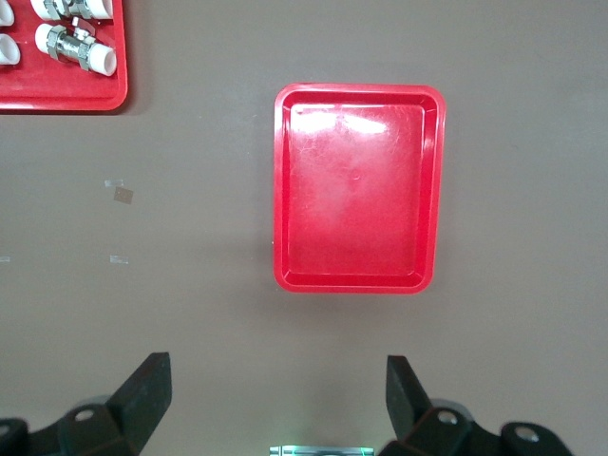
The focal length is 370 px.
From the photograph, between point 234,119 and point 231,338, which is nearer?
point 234,119

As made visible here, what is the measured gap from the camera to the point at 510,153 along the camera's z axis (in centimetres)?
60.4

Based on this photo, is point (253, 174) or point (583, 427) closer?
point (253, 174)

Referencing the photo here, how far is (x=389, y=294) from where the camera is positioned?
2.121ft

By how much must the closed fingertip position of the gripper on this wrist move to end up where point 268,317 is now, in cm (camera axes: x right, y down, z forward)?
(-5.7, 9.7, 49.1)

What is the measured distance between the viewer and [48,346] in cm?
66.3

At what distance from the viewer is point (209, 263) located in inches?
25.07

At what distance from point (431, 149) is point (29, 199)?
0.671m

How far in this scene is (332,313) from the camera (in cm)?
65.3

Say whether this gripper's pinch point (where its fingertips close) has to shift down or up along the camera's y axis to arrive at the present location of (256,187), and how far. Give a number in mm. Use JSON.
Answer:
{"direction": "up", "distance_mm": 130}

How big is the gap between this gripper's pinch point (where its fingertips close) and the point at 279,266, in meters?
0.445

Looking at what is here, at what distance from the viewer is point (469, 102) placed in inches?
23.22

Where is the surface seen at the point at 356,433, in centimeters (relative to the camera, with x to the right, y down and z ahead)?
(9.6, 38.9, 69.6)

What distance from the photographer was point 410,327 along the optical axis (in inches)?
25.88

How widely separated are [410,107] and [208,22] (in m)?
0.345

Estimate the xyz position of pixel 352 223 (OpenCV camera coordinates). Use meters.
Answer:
(0.078, -0.010, 0.623)

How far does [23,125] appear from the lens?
594 mm

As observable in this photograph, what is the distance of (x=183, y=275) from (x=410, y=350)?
0.427m

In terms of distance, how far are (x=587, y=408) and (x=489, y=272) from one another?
33.9 centimetres

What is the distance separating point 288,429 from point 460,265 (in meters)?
0.442

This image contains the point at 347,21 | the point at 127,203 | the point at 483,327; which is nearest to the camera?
the point at 347,21

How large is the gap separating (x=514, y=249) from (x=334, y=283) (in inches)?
12.52

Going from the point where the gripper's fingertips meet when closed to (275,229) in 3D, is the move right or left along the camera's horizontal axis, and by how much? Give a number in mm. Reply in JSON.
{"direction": "left", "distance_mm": 38}

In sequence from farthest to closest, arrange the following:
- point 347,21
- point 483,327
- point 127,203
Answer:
point 483,327 > point 127,203 > point 347,21

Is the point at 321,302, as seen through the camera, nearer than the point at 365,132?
No

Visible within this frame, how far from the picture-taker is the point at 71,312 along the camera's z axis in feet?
2.138

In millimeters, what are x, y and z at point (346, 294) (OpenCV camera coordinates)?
(70, 115, 647)
